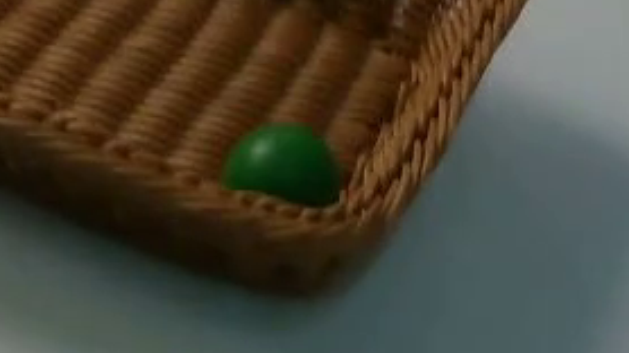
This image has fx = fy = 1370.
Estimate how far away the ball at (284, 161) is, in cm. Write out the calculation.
Real size ≈ 4.2 cm
Endpoints: (231, 149), (343, 175)
Size in pixels = √((343 − 231)² + (175 − 149)²) = 115 px
Depth = focal length × real size ÷ size in pixels = 1370 × 4.2 ÷ 115 = 50.0 cm
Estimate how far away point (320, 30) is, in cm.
58.5
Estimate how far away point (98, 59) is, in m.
0.57
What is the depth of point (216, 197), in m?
0.46
